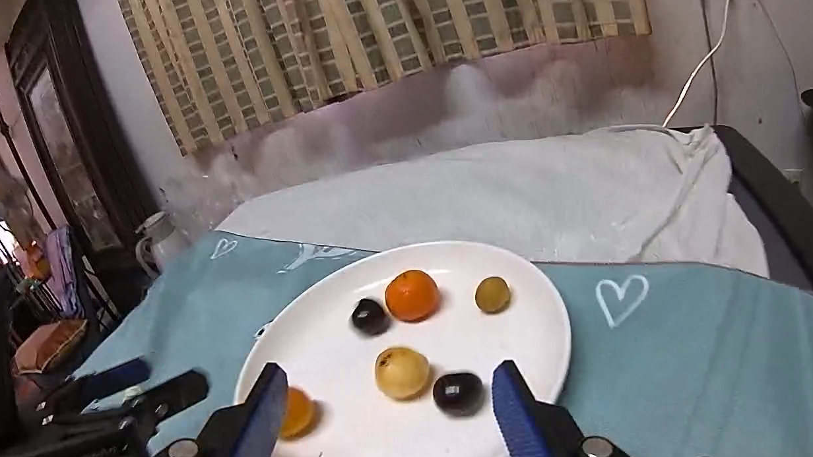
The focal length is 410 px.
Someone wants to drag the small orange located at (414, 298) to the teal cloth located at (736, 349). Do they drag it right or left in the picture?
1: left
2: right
2: right
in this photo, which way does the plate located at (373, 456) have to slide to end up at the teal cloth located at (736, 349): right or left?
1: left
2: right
2: right
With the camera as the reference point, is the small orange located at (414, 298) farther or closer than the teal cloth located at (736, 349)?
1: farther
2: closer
1: farther
